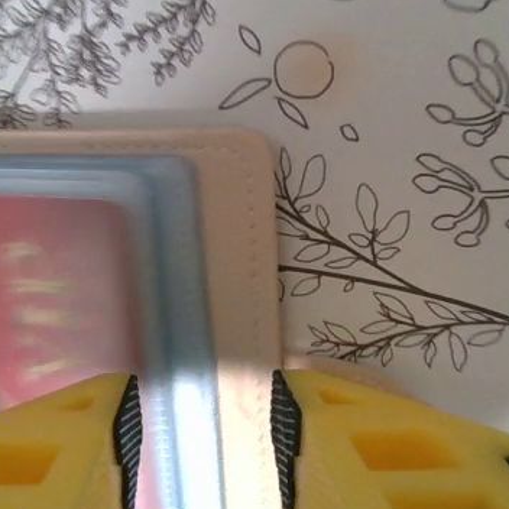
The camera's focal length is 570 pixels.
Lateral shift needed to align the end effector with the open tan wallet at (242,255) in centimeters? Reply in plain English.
Should be 0.6 cm right.

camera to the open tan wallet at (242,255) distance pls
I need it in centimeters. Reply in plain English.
Somewhere near 9.7 cm.

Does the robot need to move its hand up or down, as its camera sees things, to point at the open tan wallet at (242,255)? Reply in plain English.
It has to go up to point at the open tan wallet at (242,255).

